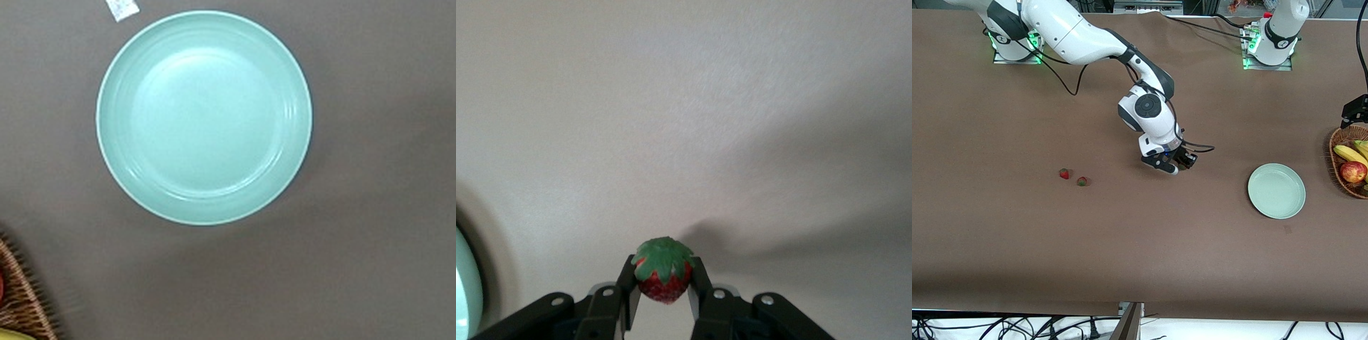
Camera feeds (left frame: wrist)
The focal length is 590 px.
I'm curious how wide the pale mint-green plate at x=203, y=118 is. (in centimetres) Approximately 19.8cm.
